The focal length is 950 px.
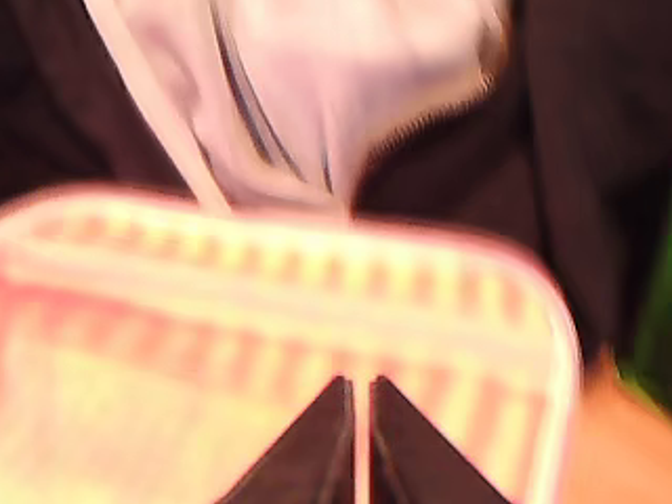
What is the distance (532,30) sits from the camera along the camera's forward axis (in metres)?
0.382

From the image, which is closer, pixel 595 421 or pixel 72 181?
pixel 595 421

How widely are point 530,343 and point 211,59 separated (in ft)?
0.596

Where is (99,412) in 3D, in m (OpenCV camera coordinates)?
(-0.087, 0.059, 0.357)

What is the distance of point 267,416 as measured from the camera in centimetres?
35.3

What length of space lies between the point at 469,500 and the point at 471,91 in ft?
1.013

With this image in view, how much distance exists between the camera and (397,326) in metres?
0.369

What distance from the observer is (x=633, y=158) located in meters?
0.373

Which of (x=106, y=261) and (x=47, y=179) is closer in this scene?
(x=106, y=261)

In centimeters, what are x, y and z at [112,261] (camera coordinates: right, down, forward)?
(-9.3, 0.4, 39.6)

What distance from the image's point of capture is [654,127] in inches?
14.87

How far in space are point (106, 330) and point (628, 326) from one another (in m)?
0.214

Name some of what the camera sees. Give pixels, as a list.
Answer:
- lid [145, 370]

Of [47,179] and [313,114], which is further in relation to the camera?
[47,179]

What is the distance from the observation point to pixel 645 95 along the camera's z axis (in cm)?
37.8

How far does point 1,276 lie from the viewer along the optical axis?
395 millimetres

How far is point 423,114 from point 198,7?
0.110 m

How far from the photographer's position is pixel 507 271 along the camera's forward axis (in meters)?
0.373
